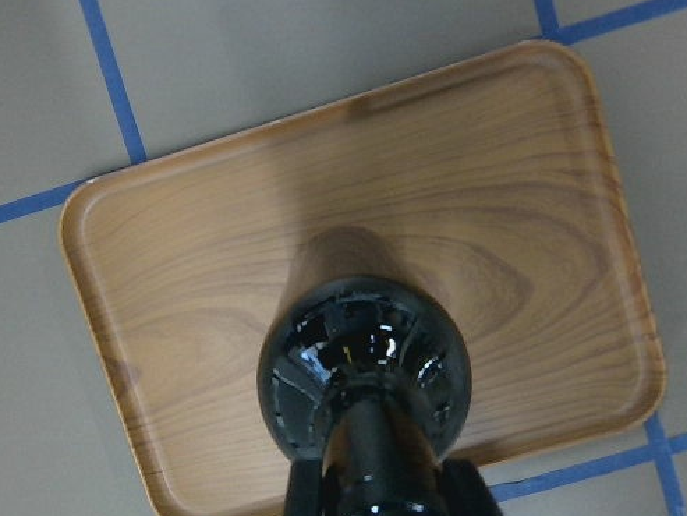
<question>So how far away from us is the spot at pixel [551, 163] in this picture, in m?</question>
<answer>0.360</answer>
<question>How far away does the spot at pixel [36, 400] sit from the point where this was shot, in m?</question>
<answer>0.391</answer>
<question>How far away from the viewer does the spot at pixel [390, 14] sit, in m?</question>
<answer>0.359</answer>
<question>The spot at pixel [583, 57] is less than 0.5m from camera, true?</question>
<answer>yes</answer>
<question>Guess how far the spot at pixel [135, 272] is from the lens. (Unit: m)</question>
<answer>0.378</answer>
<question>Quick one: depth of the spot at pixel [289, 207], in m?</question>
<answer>0.370</answer>
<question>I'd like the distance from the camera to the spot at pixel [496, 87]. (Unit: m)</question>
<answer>0.358</answer>
